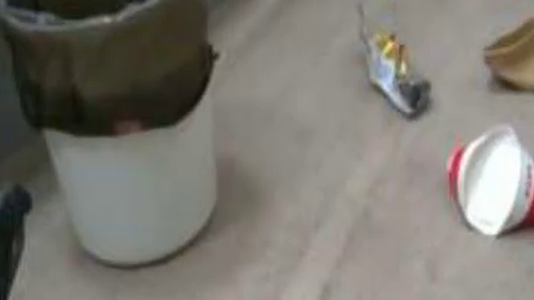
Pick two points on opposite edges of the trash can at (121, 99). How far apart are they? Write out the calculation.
Real size ≈ 21.4 cm
Endpoints: (34, 126), (212, 71)
Size in the image = sqrt((212 - 34)^2 + (126 - 71)^2) = 186 px
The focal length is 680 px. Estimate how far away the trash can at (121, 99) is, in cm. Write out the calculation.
Depth = focal length * real size / size in the image = 680 * 21.4 / 186 = 78.2 cm
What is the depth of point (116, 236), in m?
0.842
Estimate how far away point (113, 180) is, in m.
0.800
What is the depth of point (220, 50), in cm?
126.8
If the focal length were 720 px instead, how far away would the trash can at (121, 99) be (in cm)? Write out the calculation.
Depth = focal length * real size / size in the image = 720 * 21.4 / 186 = 82.8 cm
